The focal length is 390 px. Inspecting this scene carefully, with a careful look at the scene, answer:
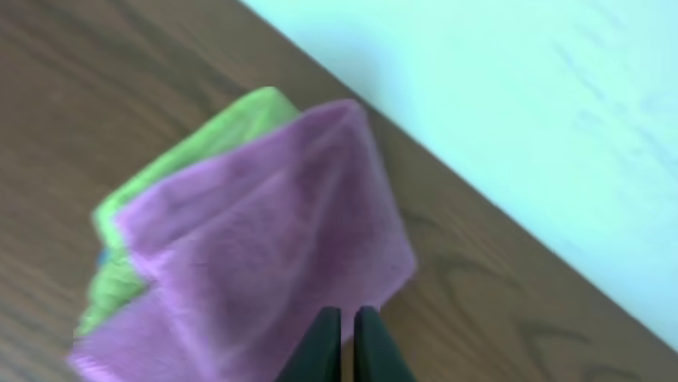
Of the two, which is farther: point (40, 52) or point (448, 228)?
point (448, 228)

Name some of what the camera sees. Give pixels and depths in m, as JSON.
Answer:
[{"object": "pale wall", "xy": [534, 81], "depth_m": 0.325}]

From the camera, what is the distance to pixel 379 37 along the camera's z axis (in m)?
0.356

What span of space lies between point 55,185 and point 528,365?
423 millimetres

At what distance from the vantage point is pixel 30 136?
0.258m

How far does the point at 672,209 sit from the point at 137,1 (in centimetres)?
50.8

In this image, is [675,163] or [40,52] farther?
[675,163]

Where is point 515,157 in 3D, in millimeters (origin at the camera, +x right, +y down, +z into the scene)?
(177, -33, 387)

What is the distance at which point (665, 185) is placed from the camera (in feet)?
1.117

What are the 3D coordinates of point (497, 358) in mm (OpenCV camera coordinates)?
(147, 156, 359)

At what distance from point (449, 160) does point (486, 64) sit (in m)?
0.111

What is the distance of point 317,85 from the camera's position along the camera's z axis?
1.209 feet

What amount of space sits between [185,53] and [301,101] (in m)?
0.104

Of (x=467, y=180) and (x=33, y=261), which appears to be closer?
(x=33, y=261)

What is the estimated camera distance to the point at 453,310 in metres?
0.355

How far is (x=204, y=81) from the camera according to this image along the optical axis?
0.321m

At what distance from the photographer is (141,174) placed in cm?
27.0

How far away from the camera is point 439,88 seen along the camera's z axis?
367 mm
